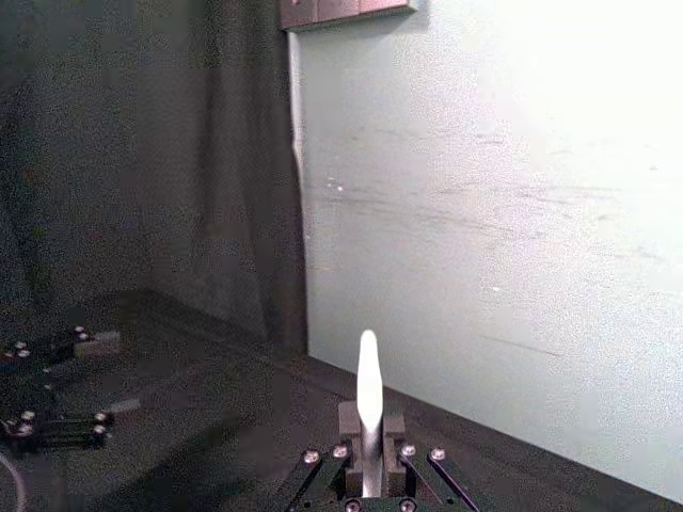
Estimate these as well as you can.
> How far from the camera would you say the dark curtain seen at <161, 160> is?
about 77.4cm
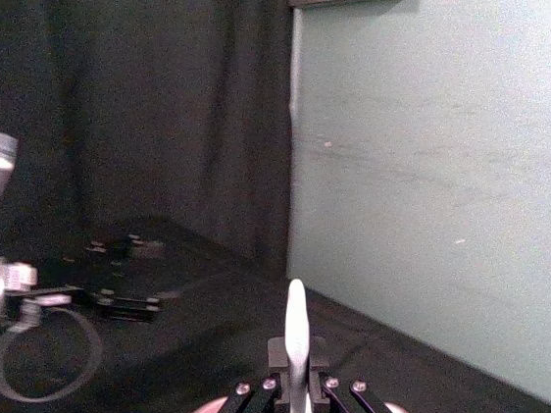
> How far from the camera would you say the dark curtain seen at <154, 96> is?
about 82.3cm
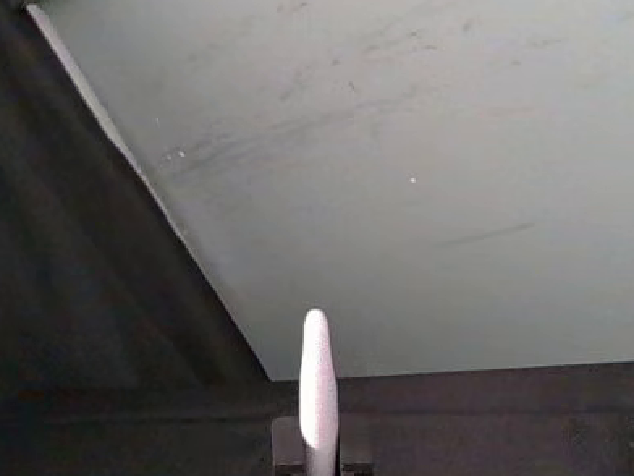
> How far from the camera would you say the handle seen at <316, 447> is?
about 14.9cm
